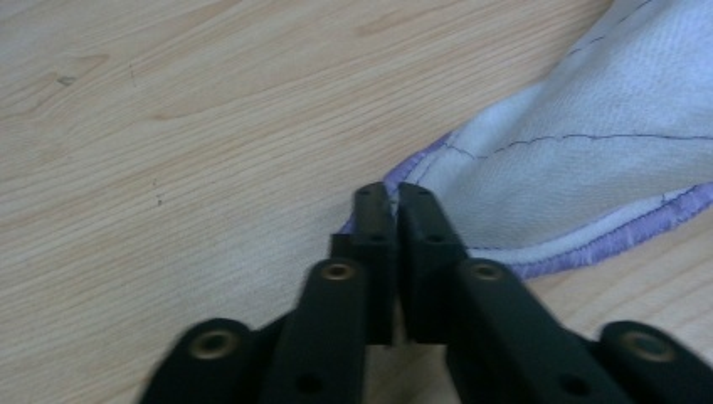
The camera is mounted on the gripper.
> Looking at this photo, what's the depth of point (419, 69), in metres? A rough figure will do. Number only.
0.14
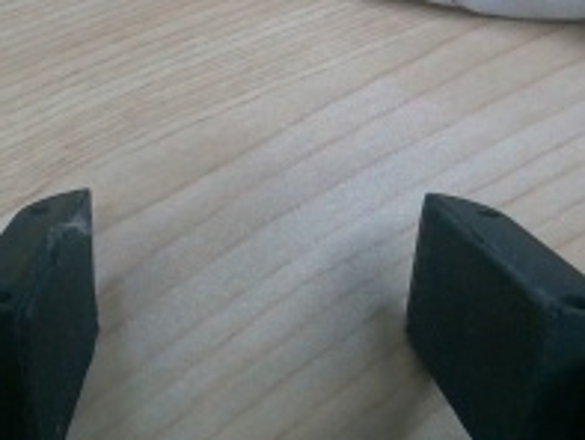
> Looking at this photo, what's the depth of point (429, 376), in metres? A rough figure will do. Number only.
0.11
